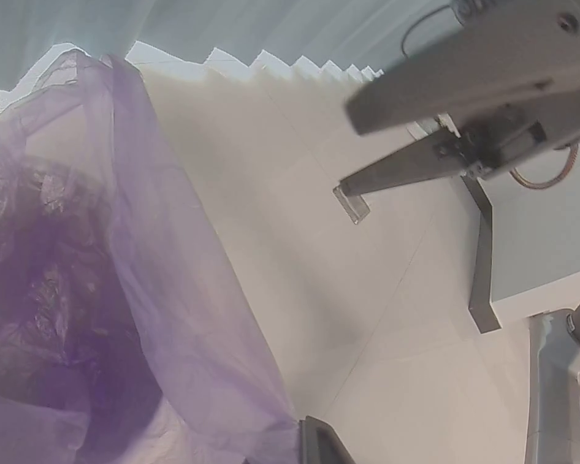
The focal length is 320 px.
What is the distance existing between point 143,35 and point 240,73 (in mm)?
339

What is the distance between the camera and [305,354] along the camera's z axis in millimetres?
577

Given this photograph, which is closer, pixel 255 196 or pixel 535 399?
pixel 535 399

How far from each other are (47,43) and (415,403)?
3.461 ft

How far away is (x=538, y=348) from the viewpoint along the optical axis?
330 millimetres

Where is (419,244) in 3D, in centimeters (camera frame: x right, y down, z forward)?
(44.8, 4.0, 105.2)

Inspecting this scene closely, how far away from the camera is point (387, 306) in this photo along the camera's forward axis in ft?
2.614

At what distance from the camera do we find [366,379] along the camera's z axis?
0.644 meters

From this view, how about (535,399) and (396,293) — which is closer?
(535,399)

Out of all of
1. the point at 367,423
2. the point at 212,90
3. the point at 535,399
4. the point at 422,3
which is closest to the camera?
the point at 535,399

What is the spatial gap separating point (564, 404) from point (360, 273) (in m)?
0.551

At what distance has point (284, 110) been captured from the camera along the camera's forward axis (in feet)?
2.899

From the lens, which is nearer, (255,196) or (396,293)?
(255,196)

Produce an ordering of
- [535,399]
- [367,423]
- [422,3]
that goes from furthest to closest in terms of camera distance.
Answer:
1. [422,3]
2. [367,423]
3. [535,399]

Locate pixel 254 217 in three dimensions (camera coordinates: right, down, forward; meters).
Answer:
(-0.072, -0.030, 0.648)

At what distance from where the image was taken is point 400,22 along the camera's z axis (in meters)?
1.062

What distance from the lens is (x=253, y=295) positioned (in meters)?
0.568

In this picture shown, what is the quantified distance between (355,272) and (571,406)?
0.551 meters

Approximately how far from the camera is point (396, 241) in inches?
37.81

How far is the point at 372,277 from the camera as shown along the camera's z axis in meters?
0.806

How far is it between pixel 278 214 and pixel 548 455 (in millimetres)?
611

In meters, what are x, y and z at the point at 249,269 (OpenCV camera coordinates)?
(-0.075, 0.069, 0.587)

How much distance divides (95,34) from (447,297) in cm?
121.4
